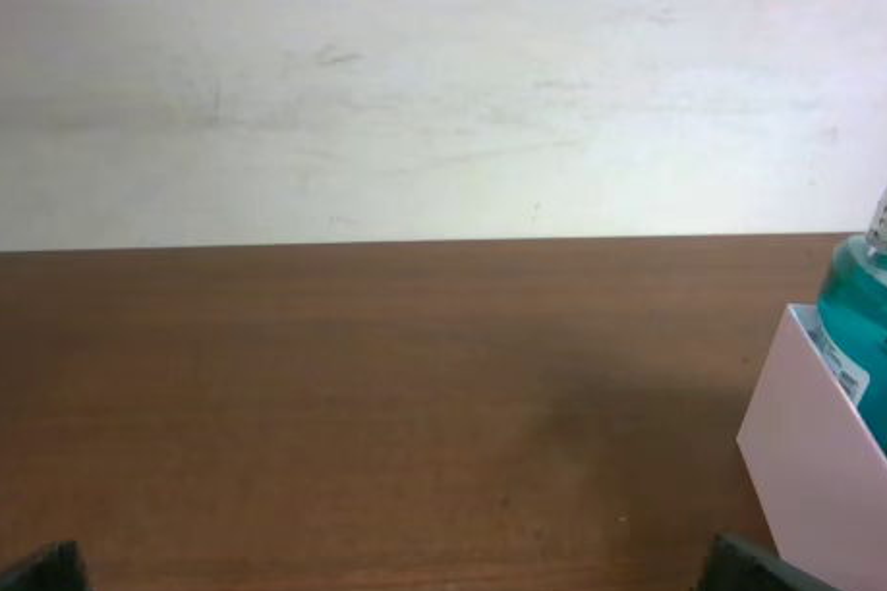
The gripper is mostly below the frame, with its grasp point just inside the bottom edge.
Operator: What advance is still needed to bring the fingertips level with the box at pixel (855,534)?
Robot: Roughly 119 millimetres
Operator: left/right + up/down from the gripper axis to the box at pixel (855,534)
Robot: Right: 181 millimetres, down: 102 millimetres
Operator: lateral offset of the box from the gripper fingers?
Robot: Right: 181 millimetres
